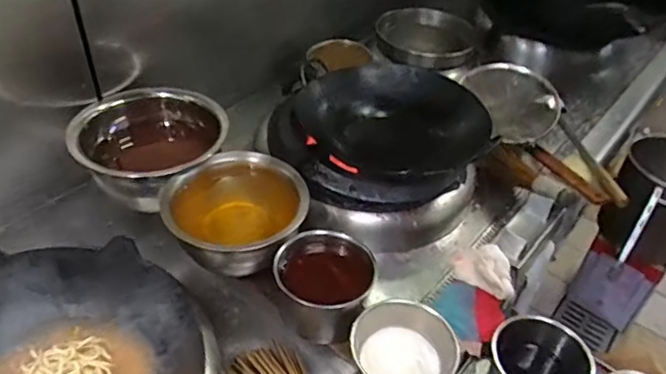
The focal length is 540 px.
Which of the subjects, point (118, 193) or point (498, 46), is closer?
point (118, 193)

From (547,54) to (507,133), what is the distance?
431 millimetres

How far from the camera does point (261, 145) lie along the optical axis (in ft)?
4.139

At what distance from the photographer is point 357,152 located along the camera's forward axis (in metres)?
1.262

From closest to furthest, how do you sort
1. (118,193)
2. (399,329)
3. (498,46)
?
(399,329), (118,193), (498,46)

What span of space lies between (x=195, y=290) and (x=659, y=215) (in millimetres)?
1245

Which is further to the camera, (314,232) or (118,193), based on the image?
(118,193)

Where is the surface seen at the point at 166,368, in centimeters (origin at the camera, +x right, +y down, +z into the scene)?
(-24.9, 27.1, 80.7)

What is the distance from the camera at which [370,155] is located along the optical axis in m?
1.259

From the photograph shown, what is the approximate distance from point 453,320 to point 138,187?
0.680m

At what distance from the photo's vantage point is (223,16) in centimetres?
143.0

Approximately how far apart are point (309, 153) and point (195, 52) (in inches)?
20.97

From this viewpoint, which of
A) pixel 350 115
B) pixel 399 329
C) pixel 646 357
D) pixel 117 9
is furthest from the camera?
pixel 646 357

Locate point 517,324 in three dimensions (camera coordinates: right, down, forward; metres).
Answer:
(0.317, 0.237, 0.930)

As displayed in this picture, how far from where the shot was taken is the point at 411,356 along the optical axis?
89.0 centimetres

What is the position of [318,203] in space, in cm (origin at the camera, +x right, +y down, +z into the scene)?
(-3.0, 3.5, 115.3)

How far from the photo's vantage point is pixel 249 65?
4.833 ft

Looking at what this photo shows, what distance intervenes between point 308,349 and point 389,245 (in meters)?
0.305

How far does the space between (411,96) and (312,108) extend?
0.228 m

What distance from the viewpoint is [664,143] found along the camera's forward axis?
1624mm

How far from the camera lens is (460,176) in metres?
1.231

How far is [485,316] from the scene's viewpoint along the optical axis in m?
0.998
